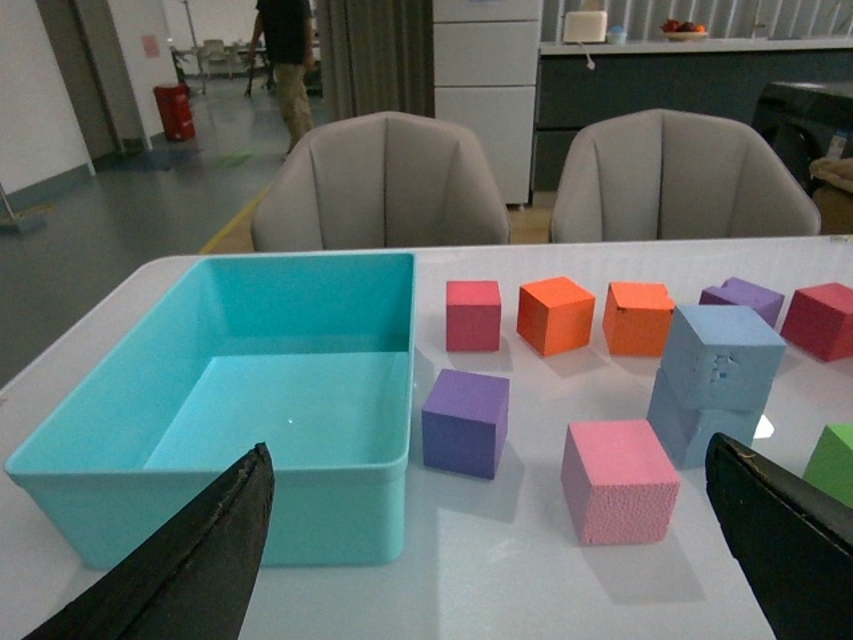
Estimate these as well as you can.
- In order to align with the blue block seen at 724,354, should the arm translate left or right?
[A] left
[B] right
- B
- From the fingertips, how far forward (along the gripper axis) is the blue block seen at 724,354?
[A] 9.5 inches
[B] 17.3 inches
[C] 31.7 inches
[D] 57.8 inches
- A
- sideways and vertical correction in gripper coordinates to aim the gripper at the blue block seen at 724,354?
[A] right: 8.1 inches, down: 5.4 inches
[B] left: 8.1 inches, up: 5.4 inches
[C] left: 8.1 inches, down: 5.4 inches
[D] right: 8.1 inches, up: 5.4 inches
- A
